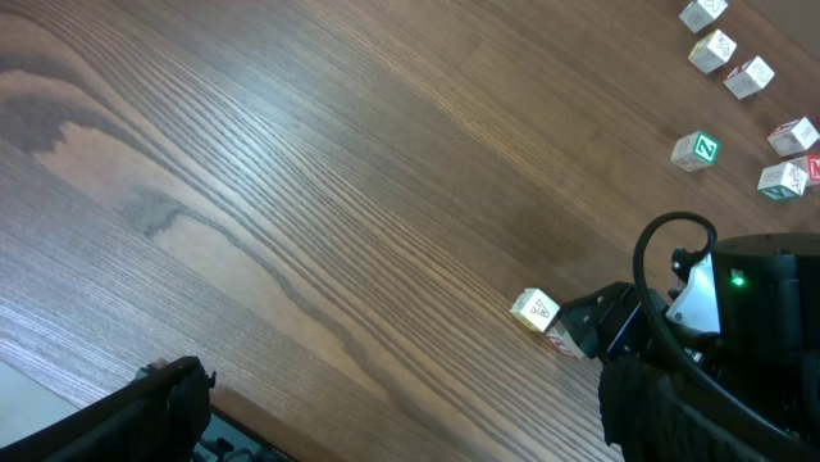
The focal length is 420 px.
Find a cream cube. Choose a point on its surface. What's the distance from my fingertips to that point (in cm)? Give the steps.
Where the fingertips would meet: at (406, 379), depth ≈ 9.5 cm
Cream cube: at (710, 55), depth ≈ 48.8 cm
Forward = object depth - fingertip depth = 48.8 - 9.5 = 39.3 cm
Right of the fingertips ≈ 35.7 cm
Down from the fingertips ≈ -24.2 cm
Distance = sqrt(forward^2 + right^2 + down^2) = sqrt(39.3^2 + 35.7^2 + (-24.2)^2) = 58.3 cm
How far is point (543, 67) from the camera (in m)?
0.468
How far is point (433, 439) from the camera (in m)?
0.389
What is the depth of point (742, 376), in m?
0.245
